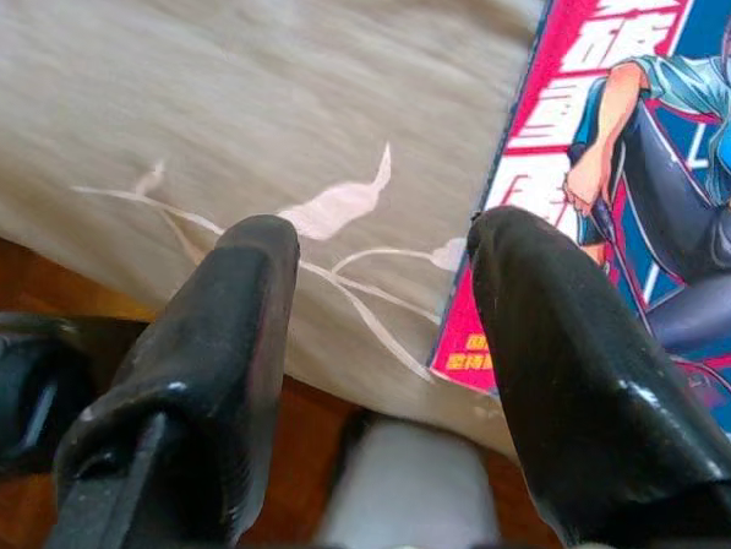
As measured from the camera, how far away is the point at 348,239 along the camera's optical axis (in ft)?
0.653

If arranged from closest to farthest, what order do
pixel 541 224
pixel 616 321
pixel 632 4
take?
1. pixel 616 321
2. pixel 541 224
3. pixel 632 4

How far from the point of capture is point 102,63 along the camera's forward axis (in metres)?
0.202

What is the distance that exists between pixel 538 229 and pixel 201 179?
0.161 metres

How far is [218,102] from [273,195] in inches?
1.74

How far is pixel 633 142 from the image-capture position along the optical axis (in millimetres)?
178

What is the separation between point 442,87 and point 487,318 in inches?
4.87

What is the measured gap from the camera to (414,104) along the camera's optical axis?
0.619 ft

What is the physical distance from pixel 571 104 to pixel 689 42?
1.79 inches

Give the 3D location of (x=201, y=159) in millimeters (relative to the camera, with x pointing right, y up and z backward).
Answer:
(-69, 48, -202)

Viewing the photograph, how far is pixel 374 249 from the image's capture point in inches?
7.79

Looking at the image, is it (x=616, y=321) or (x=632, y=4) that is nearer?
(x=616, y=321)

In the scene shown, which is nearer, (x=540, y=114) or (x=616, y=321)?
(x=616, y=321)

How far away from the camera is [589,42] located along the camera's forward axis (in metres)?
0.178

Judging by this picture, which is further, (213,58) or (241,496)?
(213,58)

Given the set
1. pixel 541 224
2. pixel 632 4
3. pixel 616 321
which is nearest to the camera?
pixel 616 321

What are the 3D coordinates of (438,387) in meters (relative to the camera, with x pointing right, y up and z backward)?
(0.033, -0.051, -0.219)

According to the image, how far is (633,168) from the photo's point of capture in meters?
0.178

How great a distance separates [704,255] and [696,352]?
36mm

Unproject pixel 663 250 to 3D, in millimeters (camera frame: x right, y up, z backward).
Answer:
(112, 9, -180)

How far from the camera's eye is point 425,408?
0.740ft

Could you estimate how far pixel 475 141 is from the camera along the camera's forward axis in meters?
0.187
